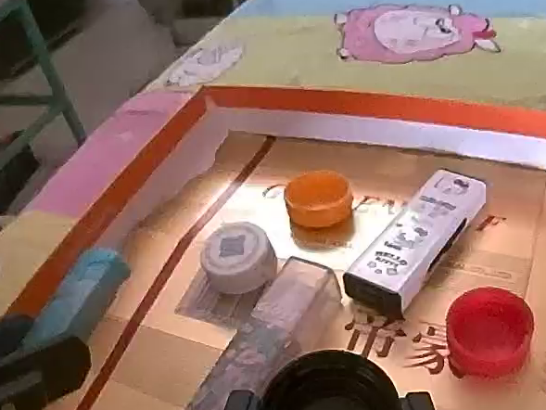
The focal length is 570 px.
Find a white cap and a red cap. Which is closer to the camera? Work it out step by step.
White cap: pixel (239, 255), depth ≈ 22.7 cm
Red cap: pixel (489, 330), depth ≈ 19.3 cm
Depths: 19.3 < 22.7
Closer to the camera: red cap
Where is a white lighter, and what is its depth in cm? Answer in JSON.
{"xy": [414, 241], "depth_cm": 21.9}
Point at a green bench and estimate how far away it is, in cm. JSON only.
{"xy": [47, 62], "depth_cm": 142.2}
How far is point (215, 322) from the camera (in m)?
0.22
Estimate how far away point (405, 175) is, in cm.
27.0
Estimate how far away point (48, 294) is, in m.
0.23
